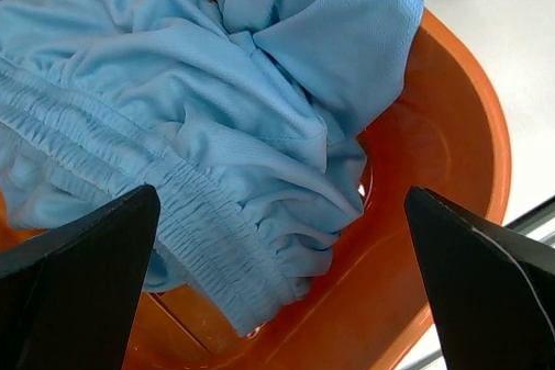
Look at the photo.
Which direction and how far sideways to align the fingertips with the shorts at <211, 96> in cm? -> 4.3 cm to the left
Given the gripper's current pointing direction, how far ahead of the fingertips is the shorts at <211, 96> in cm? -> 9.5 cm
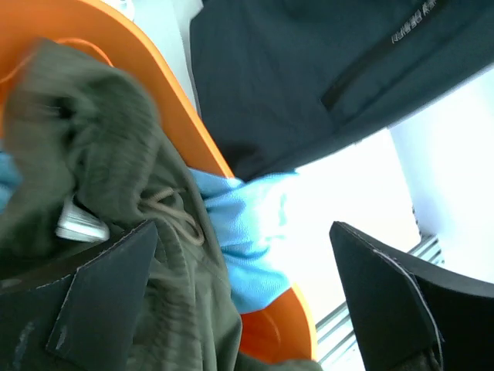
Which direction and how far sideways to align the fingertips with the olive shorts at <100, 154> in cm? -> 9.8 cm to the left
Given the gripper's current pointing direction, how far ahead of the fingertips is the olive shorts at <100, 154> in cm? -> 6.5 cm
